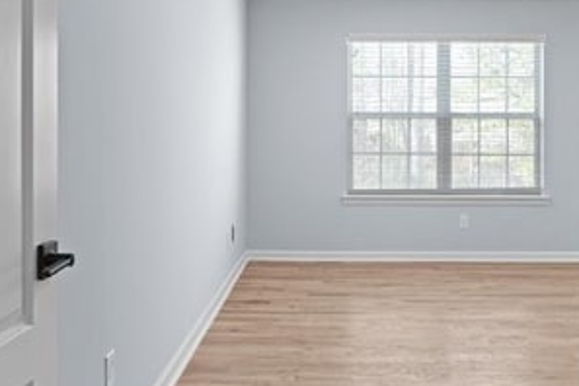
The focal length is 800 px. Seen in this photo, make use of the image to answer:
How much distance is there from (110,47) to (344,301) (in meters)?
3.28

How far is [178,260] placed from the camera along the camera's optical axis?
13.5ft

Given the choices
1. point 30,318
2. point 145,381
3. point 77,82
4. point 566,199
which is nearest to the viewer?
point 30,318

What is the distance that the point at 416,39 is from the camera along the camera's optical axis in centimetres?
718

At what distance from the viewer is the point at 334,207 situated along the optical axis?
726 cm

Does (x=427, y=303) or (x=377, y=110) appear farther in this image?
(x=377, y=110)

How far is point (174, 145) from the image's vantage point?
3989mm

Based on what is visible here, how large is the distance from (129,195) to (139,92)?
44 cm

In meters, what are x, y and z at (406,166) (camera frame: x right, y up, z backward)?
(1.08, 0.24, -7.34)

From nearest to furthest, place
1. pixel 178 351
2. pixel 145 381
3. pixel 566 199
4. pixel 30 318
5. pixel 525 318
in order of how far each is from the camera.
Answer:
1. pixel 30 318
2. pixel 145 381
3. pixel 178 351
4. pixel 525 318
5. pixel 566 199

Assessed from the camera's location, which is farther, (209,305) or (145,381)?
(209,305)

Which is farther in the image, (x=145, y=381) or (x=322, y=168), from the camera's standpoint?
(x=322, y=168)

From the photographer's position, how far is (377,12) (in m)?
7.15

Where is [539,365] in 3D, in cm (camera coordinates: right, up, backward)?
(127, -87, -408)

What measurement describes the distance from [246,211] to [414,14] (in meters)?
2.33

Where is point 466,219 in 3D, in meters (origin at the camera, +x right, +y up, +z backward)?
(1.61, -0.24, -7.20)

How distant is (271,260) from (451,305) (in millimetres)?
2141

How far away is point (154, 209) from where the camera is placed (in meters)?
3.53

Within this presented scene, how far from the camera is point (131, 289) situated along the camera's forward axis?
3.13 m

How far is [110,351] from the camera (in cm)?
281

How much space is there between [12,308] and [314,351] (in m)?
3.11

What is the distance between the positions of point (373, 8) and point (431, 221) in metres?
2.00

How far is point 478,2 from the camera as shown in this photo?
23.2 ft
